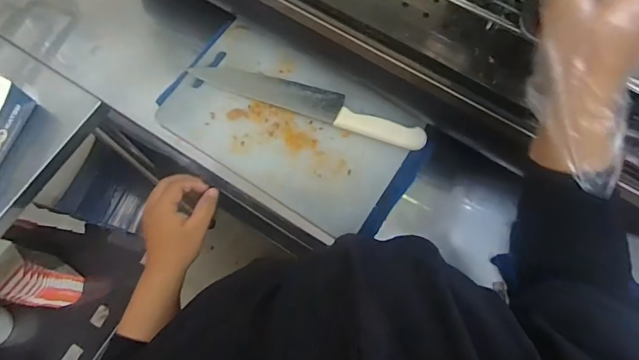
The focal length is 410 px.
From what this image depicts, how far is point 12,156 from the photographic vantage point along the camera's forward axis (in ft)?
2.08

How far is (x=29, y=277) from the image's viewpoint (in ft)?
3.73

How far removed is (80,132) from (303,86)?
0.37 metres

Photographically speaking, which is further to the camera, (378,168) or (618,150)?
(378,168)

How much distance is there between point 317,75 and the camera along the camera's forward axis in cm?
64.6

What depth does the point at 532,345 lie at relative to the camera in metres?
0.27

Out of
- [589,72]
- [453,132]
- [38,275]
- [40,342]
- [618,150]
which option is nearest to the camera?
[589,72]

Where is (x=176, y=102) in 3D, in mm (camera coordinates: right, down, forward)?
(-221, -119, 637)

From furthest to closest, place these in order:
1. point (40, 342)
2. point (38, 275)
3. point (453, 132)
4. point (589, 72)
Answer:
point (40, 342)
point (38, 275)
point (453, 132)
point (589, 72)

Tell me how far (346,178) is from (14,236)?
3.543 feet

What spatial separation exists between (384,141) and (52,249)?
1.12 metres

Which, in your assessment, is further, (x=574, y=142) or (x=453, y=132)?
(x=453, y=132)

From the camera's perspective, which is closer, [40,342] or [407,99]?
[407,99]

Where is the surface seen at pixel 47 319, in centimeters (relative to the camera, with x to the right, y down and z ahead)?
(-85.3, 43.6, 128.7)

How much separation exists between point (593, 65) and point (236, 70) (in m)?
0.49

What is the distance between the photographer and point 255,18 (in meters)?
0.67

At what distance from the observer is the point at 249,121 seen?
2.046ft

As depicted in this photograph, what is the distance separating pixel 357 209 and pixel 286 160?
0.13m

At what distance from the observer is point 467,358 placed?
253 millimetres

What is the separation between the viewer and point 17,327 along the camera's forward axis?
1.27m

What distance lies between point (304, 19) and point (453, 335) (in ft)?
1.41

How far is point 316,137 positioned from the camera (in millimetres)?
615

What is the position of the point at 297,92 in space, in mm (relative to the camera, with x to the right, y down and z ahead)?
(-35, -135, 637)
